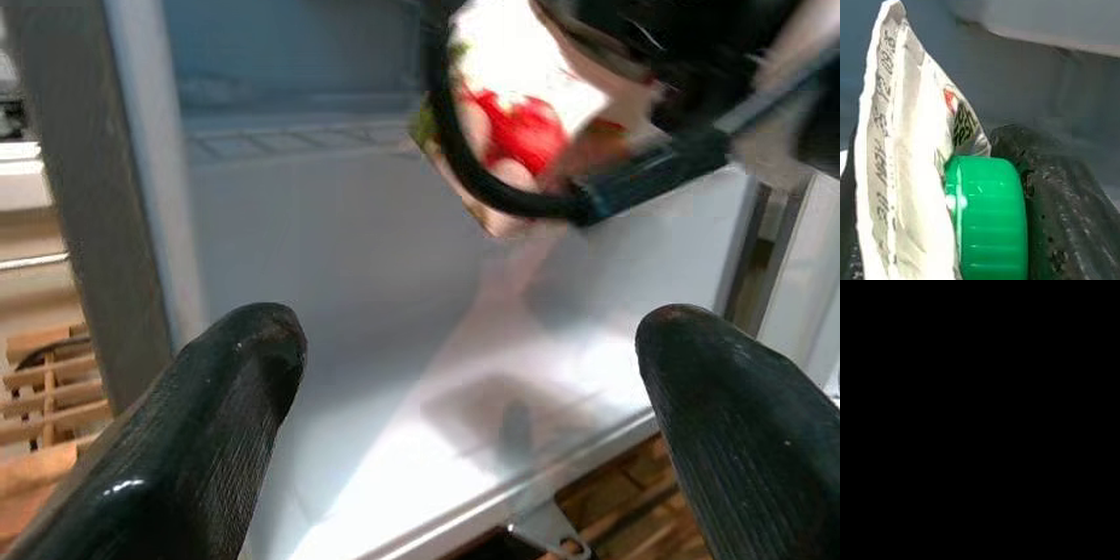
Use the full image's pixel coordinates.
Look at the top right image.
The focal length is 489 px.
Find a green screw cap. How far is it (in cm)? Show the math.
Location: (988, 244)
Endpoints: (957, 252), (1028, 238)
Span in pixels = √((1028 - 957)² + (252 - 238)²) = 72 px
Actual span ≈ 1.0 cm
Depth = focal length × actual span / span in pixels = 489 × 1.0 / 72 = 6.8 cm
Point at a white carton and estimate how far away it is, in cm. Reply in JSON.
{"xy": [899, 169], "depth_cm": 6.9}
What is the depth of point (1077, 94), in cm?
46.7
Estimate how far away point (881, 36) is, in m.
0.083
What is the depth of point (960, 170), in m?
0.075
